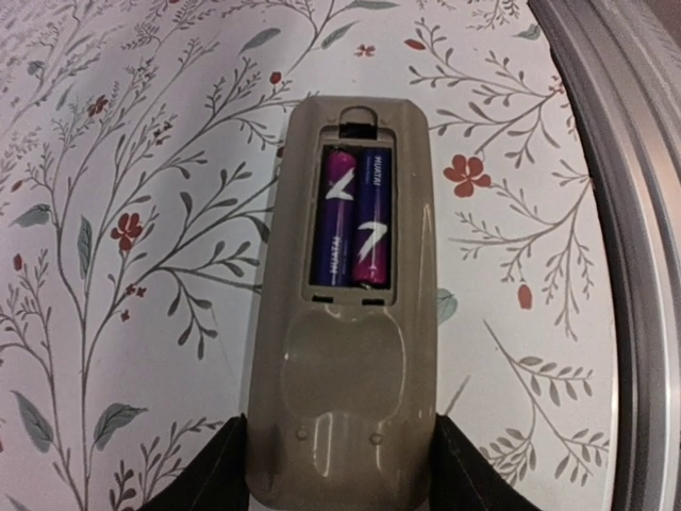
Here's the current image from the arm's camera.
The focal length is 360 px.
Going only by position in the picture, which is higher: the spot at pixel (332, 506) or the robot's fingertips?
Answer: the robot's fingertips
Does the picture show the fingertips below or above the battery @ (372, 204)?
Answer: below
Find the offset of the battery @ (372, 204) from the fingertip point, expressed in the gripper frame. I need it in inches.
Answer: 0 inches to the right, 2 inches up and 1 inch forward
